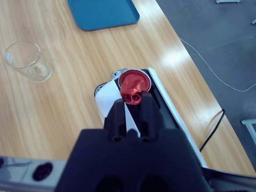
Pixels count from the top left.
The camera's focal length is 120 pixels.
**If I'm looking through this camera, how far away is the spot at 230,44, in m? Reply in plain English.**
In camera coordinates, the spot at 230,44 has a depth of 1.76 metres.

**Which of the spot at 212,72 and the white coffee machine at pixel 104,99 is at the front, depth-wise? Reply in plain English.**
Depth-wise, of the spot at 212,72 and the white coffee machine at pixel 104,99, the nearer is the white coffee machine at pixel 104,99.

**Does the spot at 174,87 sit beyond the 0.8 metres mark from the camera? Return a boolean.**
False

